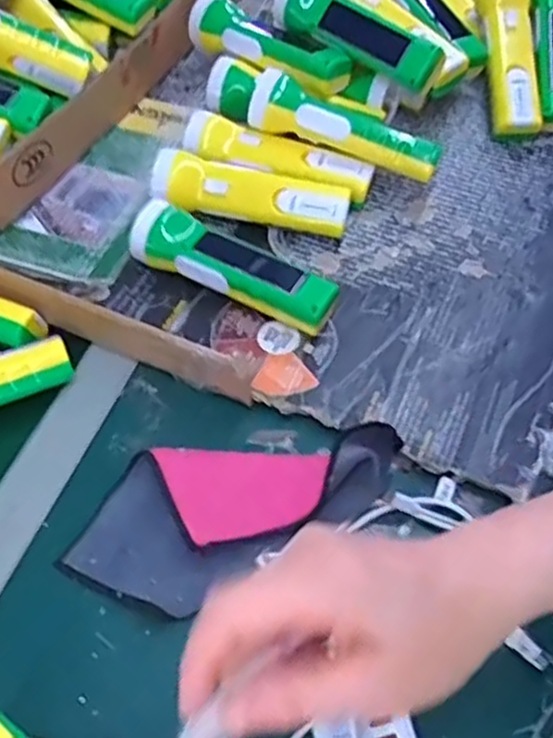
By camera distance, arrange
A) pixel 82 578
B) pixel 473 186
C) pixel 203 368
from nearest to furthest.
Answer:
pixel 82 578, pixel 203 368, pixel 473 186

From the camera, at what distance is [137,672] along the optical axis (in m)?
0.448

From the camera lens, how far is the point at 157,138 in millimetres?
694

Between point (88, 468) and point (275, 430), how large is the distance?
0.446 feet

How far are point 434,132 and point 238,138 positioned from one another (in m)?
0.199

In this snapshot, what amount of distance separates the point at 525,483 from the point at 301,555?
273 mm

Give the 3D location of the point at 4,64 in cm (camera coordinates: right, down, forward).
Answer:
(-22.9, -25.6, 60.7)

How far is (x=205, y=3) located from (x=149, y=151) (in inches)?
6.34

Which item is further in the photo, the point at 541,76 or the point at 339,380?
the point at 541,76

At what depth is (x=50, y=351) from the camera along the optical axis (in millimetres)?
531

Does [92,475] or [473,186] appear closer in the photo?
[92,475]

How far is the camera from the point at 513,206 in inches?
25.44

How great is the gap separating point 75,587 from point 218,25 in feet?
1.705

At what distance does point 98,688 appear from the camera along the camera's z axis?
44.3cm

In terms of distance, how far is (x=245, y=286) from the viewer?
1.835 ft

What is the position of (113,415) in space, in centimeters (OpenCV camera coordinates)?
(-12.2, 3.5, 54.5)

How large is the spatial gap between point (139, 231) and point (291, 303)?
0.464 ft

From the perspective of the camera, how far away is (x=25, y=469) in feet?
1.706

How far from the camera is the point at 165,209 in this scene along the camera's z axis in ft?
1.923

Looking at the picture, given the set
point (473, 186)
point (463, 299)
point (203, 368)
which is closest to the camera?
point (203, 368)

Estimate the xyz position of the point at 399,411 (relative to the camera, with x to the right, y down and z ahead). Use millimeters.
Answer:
(89, 31, 533)

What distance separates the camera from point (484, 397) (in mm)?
538

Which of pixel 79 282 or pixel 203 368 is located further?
pixel 79 282
